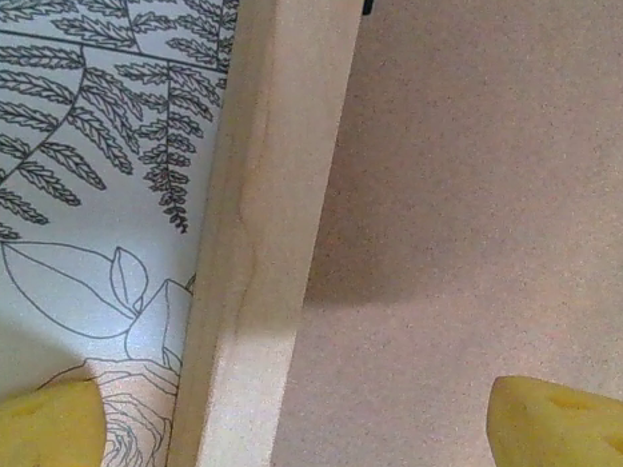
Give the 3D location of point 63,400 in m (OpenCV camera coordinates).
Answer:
(-0.039, 0.026, 0.080)

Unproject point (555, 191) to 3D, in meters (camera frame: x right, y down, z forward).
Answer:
(0.064, -0.011, 0.140)

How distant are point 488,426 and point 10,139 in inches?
3.70

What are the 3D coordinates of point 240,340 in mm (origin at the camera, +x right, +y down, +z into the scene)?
(-12, 19, 91)

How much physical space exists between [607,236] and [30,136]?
154 mm

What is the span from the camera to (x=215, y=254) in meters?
0.09

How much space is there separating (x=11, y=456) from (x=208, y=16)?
7.0 centimetres

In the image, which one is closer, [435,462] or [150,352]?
[150,352]

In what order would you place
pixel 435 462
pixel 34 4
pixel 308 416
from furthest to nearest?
pixel 435 462 → pixel 308 416 → pixel 34 4

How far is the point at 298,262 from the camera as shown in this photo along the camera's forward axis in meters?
0.09

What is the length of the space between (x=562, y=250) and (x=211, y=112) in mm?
109

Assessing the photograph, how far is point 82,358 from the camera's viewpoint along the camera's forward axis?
0.09 meters

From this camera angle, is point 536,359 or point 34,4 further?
point 536,359

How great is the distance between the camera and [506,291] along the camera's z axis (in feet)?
0.47

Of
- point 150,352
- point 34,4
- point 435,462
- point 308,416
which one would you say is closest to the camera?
point 34,4

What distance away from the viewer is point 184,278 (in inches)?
3.74

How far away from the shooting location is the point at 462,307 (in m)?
0.14

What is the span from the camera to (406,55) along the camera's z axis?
0.343 feet

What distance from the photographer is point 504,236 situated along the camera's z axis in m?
0.14

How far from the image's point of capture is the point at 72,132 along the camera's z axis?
78 mm

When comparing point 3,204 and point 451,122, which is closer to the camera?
point 3,204

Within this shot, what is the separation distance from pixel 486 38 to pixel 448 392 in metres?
0.09

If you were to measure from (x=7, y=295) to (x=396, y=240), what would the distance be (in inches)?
3.05
